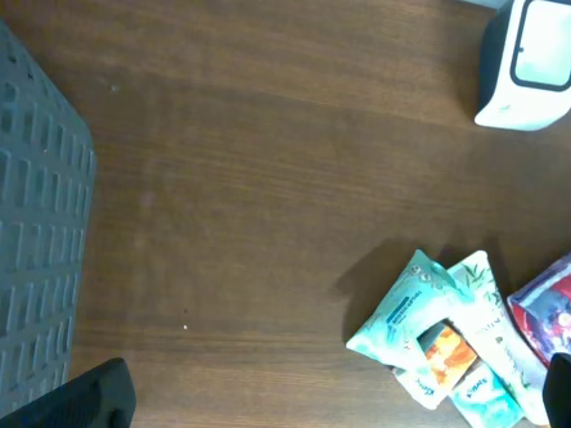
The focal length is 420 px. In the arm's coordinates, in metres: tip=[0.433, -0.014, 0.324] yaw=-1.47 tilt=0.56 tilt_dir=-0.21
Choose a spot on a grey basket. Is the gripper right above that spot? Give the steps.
Grey basket: at (10, 140)
Going straight down, the gripper lands at: (277, 289)
Offset right in the image ≈ -0.151 m
Offset up in the image ≈ 0.090 m
Image right, in the arm's axes = (cos(yaw), sin(yaw)) = (cos(-1.47), sin(-1.47)) = (0.101, -0.995)
Image up, in the arm's axes = (-sin(yaw), cos(yaw)) = (0.995, 0.101)
Move = offset right * image right + offset up * image up = -0.151 * (0.101, -0.995) + 0.090 * (0.995, 0.101) = (0.074, 0.159) m
Goal = tip + move = (0.433, -0.014) + (0.074, 0.159) = (0.507, 0.145) m
Distance to move = sqrt(0.074^2 + 0.159^2) = 0.175 m
Lined up (within 0.02 m)? 0.175 >= 0.02, so no
